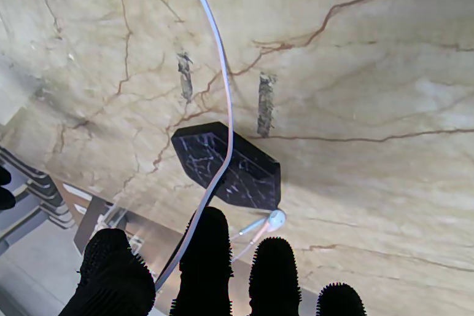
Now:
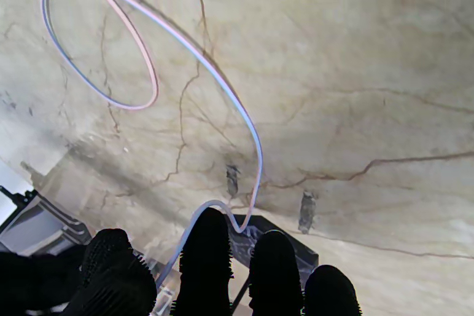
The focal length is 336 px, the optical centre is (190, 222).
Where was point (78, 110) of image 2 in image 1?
[12, 6]
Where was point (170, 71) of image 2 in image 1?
out of view
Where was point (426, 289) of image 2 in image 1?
[388, 187]
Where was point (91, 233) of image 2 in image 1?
[59, 191]
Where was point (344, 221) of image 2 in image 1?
[304, 109]
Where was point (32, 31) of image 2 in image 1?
out of view
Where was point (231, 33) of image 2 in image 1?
out of view
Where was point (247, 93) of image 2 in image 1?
out of view
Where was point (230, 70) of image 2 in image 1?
out of view
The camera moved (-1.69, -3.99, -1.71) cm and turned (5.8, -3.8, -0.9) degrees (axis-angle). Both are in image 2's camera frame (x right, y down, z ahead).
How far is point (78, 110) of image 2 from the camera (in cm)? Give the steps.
In image 1: (12, 6)
Lens distortion: small
Without the rotation = (12, 6) rotated by (-5.8, 3.8, 0.9) degrees = (51, 55)
Parallax in y = 55 - 110 = -55 px
Pixels from centre = 55 - 222 = -167 px
Depth = (focal length * move down - pixels from centre * move ahead) / parallax = (336 * (-3.99) - (-167) * (-1.71)) / (-55) = (-1340.64 - 285.57) / (-55) = -1626.21 / (-55) = 29.6 cm
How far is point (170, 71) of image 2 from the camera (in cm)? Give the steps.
In image 1: out of view, so can't triangulate
Estimated depth ~ 17.6 cm
